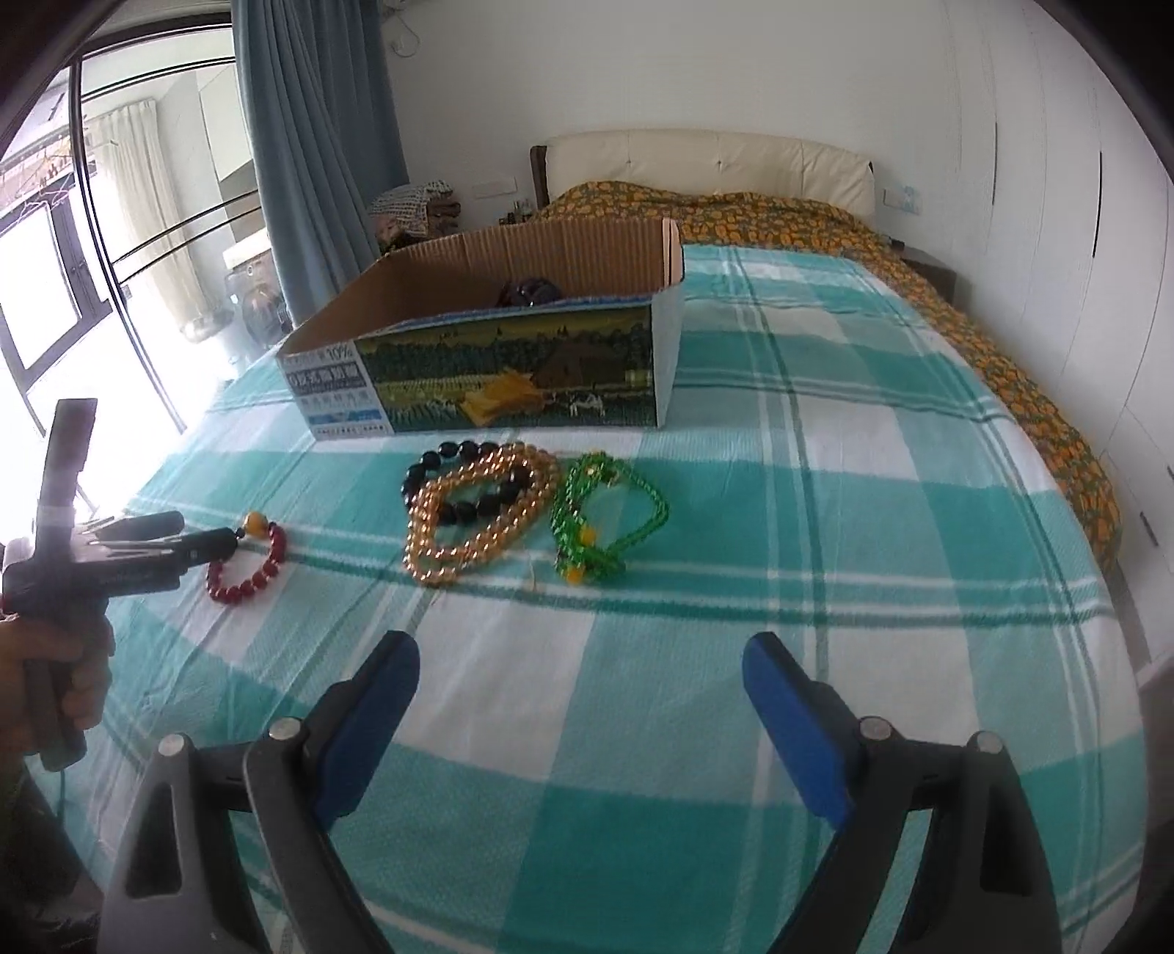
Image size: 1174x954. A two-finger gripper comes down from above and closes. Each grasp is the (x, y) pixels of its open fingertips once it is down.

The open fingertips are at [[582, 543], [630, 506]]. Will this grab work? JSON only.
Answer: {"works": false, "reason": "finger_hits_object"}

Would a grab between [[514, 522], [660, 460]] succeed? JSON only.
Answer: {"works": false, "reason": "slips"}

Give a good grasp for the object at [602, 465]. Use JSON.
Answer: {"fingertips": [[522, 556], [678, 487]]}

